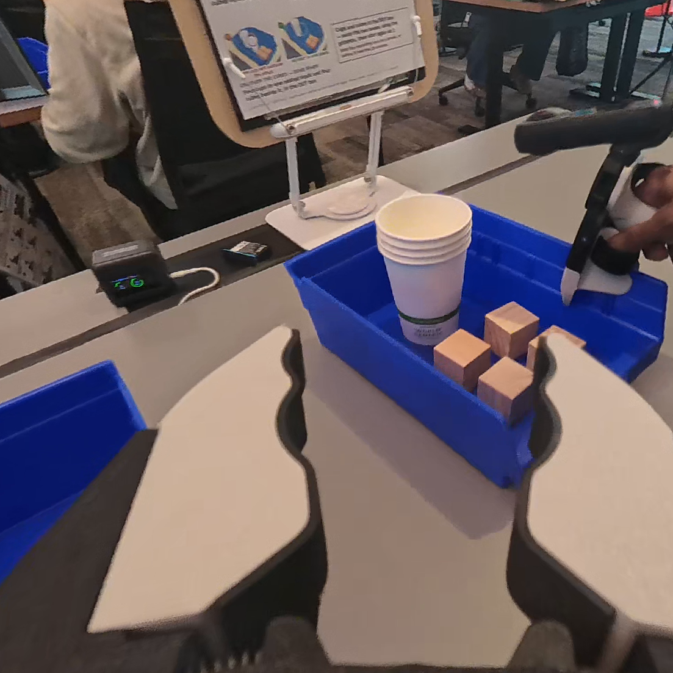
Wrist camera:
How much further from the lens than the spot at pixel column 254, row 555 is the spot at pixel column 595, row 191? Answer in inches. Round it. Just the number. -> 12
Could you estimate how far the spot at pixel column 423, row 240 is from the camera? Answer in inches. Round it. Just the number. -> 16
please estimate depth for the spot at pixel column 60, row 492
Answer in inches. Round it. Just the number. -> 18
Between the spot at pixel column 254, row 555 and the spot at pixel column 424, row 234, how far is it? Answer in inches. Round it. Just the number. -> 16
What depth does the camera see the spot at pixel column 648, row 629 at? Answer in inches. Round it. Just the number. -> 2
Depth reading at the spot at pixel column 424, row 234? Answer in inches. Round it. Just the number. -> 18
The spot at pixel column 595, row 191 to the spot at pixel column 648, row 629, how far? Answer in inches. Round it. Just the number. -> 15
